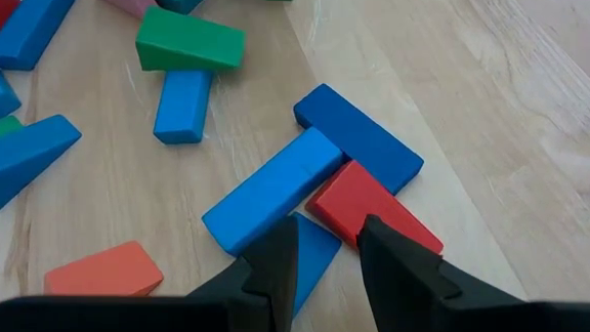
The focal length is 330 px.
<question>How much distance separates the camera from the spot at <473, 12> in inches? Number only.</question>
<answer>8.4</answer>
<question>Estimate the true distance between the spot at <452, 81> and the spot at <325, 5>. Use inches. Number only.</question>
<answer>4.1</answer>
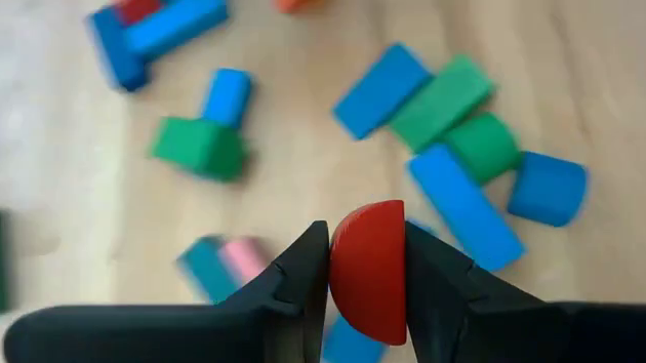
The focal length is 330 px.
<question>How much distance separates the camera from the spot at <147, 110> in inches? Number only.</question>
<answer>9.7</answer>
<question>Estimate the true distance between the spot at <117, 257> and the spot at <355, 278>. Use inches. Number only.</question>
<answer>8.0</answer>
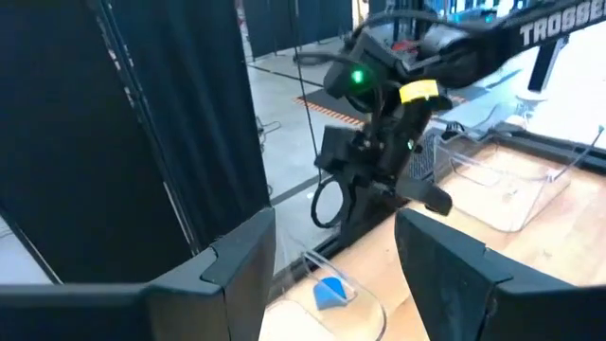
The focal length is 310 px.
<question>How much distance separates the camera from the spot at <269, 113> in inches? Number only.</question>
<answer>140.4</answer>
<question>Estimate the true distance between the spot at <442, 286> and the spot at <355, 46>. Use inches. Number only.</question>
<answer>11.9</answer>
